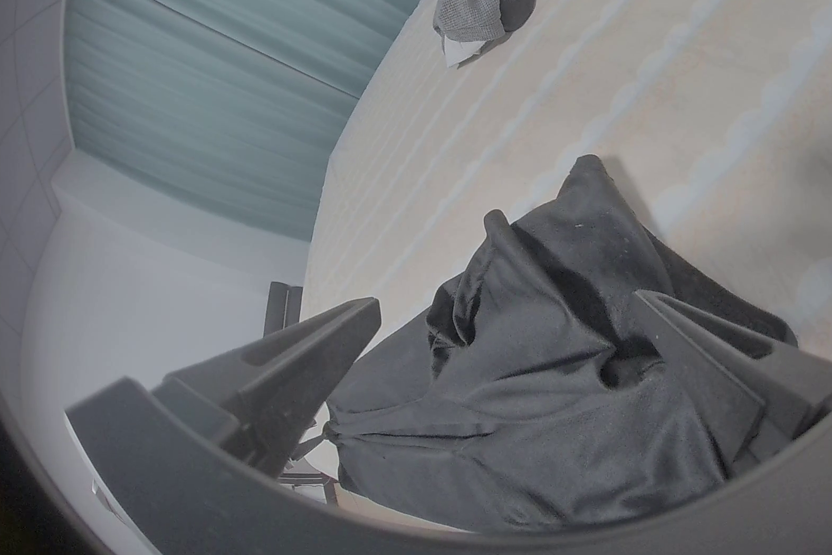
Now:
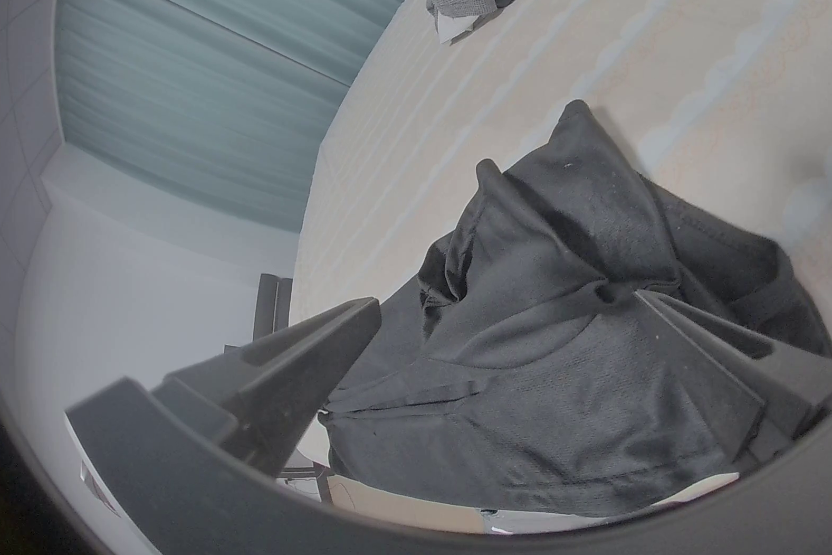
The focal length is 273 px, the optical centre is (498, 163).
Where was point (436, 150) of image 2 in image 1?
[443, 182]
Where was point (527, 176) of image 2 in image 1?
[537, 230]
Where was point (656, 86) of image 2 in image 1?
[673, 139]
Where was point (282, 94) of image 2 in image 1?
[292, 106]
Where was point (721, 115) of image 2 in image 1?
[742, 178]
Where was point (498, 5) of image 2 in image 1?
[506, 29]
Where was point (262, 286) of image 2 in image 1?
[272, 294]
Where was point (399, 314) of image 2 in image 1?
[408, 348]
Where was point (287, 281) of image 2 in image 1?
[297, 289]
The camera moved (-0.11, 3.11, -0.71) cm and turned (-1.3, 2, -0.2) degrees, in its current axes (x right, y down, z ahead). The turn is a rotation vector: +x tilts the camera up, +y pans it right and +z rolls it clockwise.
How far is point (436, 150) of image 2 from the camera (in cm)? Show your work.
Same point in image 1: (443, 182)
Lens distortion: small
With the camera's turn undone = (443, 182) rotated by (1.3, -2, 0.2) degrees = (433, 176)
Parallax in y = 176 − 150 = 26 px
Pixels from centre = 176 − 163 = 13 px
Depth = (focal length × move down − pixels from centre × move ahead) ÷ parallax = (273 × 3.11 − 13 × (-0.71)) ÷ 26 = (849.03 − (-9.23)) ÷ 26 = 858.26 ÷ 26 = 33.0 cm
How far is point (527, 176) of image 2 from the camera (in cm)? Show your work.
Same point in image 1: (537, 230)
Lens distortion: small
With the camera's turn undone = (537, 230) rotated by (1.3, -2, 0.2) degrees = (527, 223)
Parallax in y = 223 − 176 = 47 px
Pixels from centre = 223 − 163 = 60 px
Depth = (focal length × move down − pixels from centre × move ahead) ÷ parallax = (273 × 3.11 − 60 × (-0.71)) ÷ 47 = (849.03 − (-42.6)) ÷ 47 = 891.63 ÷ 47 = 19.0 cm
